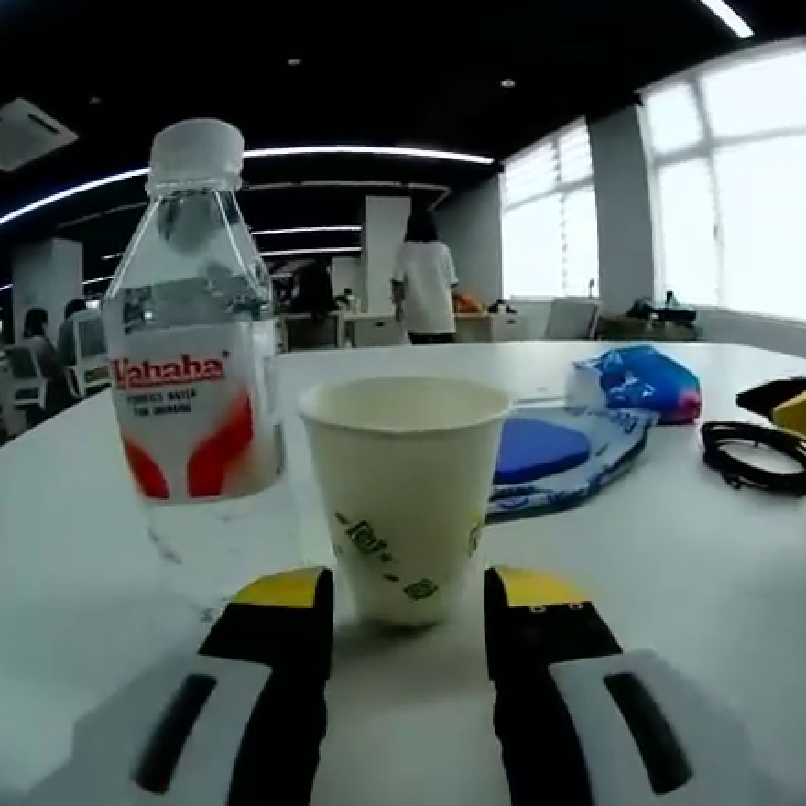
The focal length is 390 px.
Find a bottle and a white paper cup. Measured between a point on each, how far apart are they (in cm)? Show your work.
Bottle: at (191, 297), depth ≈ 8.3 cm
White paper cup: at (402, 447), depth ≈ 10.1 cm
Difference in the image plane ≈ 6.5 cm
Depth difference = 10.1 − 8.3 = 1.8 cm
Distance = √(difference in the image plane² + depth difference²) = √(6.5² + 1.8²) = 6.7 cm
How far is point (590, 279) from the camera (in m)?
3.068
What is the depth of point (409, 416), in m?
0.149
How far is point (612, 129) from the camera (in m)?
2.357
